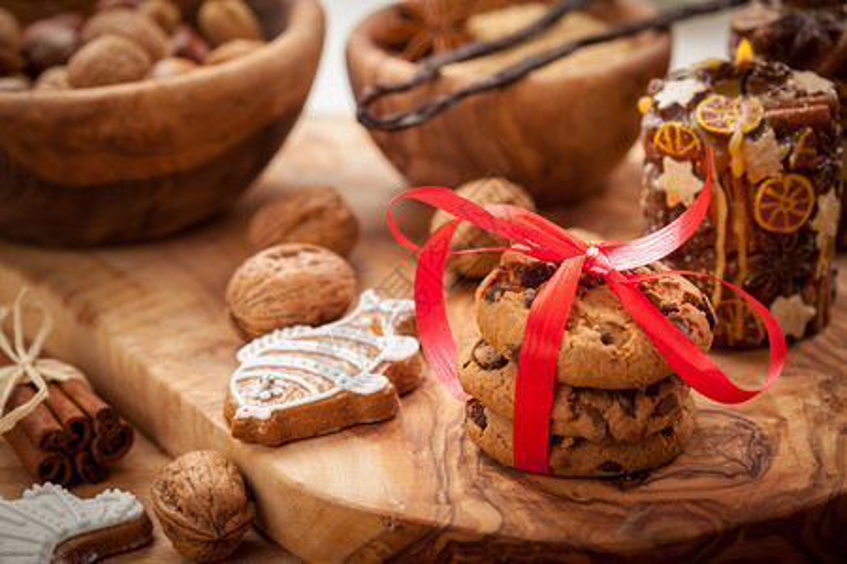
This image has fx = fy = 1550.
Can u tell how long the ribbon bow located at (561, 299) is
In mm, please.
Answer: ~111 millimetres
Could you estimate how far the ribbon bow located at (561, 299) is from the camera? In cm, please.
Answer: ~44.8 centimetres
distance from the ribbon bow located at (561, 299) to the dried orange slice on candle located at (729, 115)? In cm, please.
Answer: ~9.3 centimetres
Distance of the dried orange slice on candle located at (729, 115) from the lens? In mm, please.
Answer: ~494 millimetres
